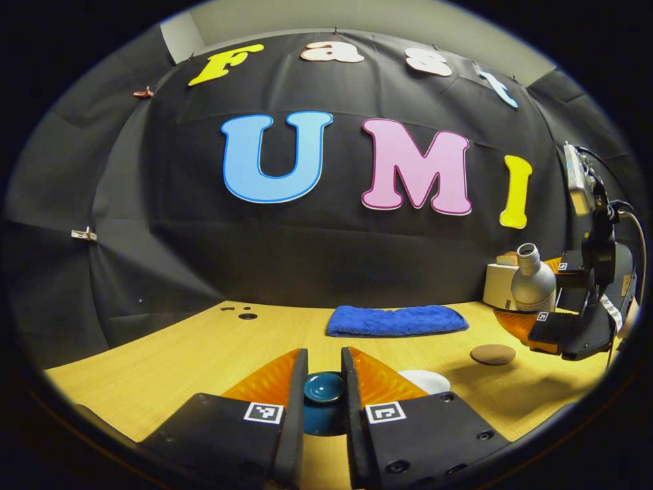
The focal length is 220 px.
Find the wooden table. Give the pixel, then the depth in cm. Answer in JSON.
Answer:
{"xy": [174, 367], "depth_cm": 23.1}

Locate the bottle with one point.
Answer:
(533, 282)

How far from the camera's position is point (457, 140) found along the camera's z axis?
556mm

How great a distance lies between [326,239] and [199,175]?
1.498ft

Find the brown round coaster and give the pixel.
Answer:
[493, 353]

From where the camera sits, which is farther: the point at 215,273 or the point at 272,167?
the point at 215,273

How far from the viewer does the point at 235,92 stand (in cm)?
53.6

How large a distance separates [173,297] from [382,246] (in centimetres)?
70.8

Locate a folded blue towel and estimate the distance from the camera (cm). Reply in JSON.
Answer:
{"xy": [395, 320], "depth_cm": 50.8}

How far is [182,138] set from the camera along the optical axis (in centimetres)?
54.2

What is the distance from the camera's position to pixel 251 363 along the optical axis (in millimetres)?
309

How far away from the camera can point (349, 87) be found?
0.545 m

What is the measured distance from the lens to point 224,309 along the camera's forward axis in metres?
0.600

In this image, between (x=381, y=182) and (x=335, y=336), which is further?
(x=381, y=182)

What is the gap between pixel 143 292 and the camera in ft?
1.645

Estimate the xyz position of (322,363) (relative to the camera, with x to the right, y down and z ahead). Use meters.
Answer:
(-0.005, 0.237, 0.334)

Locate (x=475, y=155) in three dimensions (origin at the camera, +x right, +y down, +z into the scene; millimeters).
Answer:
(516, -352, 561)

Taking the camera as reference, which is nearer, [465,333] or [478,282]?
[465,333]

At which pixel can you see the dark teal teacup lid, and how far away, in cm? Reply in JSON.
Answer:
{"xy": [324, 388], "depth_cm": 10.1}

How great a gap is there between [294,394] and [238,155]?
65.6cm

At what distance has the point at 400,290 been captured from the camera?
25.39 inches

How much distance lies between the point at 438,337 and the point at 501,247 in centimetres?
48.0
